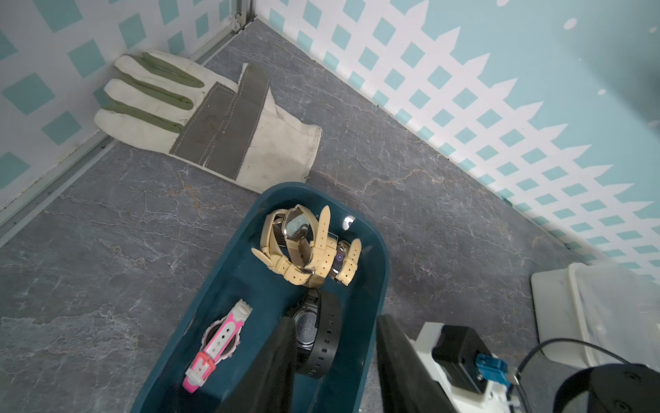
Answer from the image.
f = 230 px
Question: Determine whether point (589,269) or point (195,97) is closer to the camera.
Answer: Point (195,97).

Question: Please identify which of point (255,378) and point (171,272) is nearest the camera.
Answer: Point (255,378).

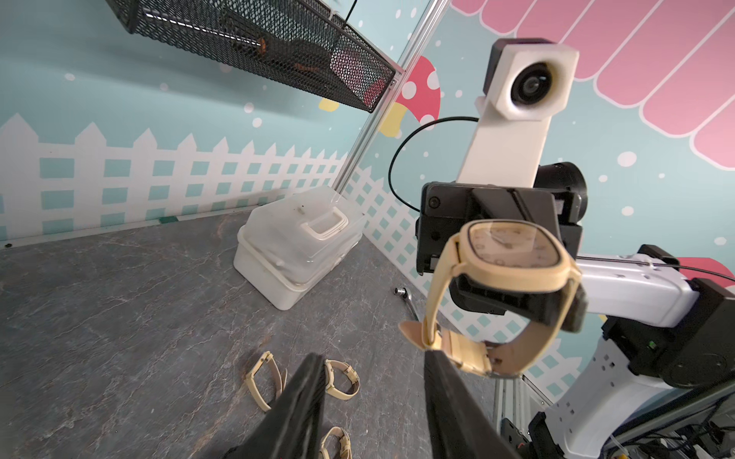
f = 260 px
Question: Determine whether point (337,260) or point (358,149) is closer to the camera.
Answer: Point (337,260).

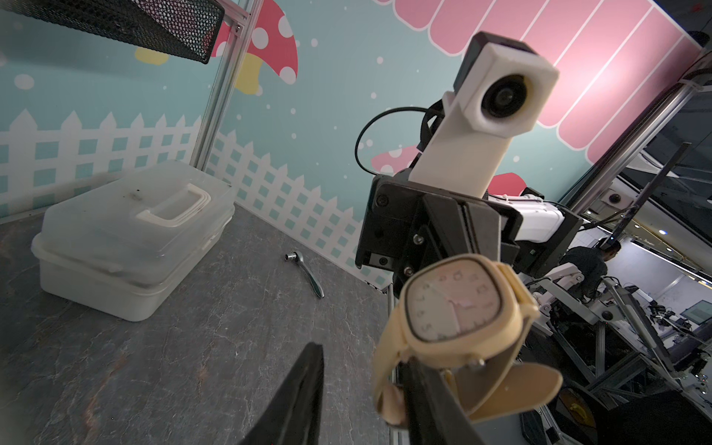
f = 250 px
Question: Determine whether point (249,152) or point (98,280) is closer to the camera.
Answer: Point (98,280).

